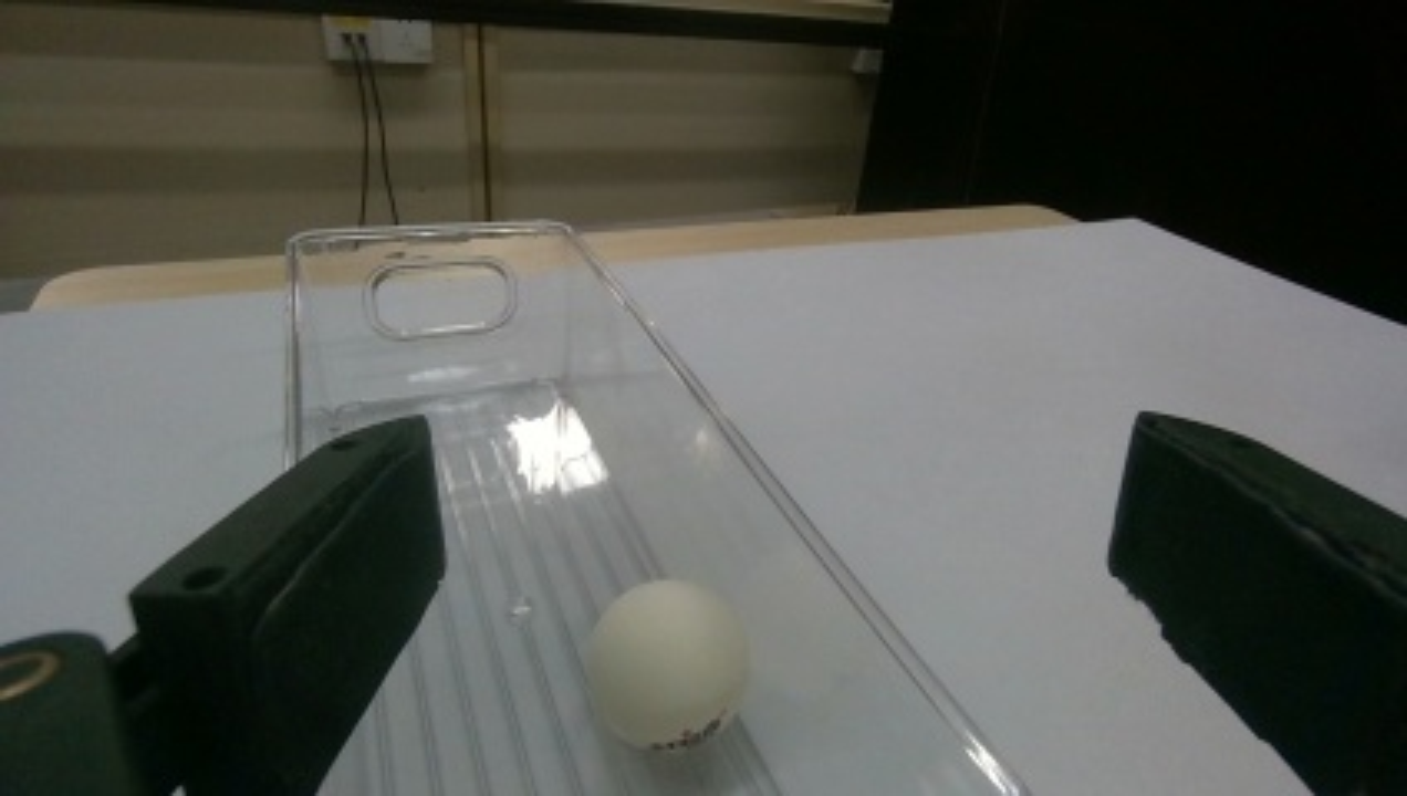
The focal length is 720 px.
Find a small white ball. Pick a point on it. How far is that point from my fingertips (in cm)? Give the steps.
Where the fingertips would meet: pixel (765, 446), depth ≈ 11.4 cm
Small white ball: pixel (665, 661), depth ≈ 16.7 cm
Ahead = object depth − fingertip depth = 16.7 − 11.4 = 5.3 cm
Right of the fingertips ≈ -1.9 cm
Down from the fingertips ≈ 5.4 cm
Straight-line distance = √(ahead² + right² + down²) = √(5.3² + (-1.9)² + 5.4²) = 7.8 cm
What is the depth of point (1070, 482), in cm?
30.3
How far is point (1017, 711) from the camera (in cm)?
20.8
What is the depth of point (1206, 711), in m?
0.21
